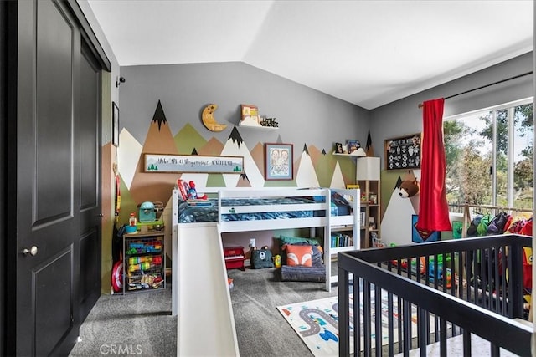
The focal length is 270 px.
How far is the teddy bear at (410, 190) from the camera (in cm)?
344.3
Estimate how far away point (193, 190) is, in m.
3.015
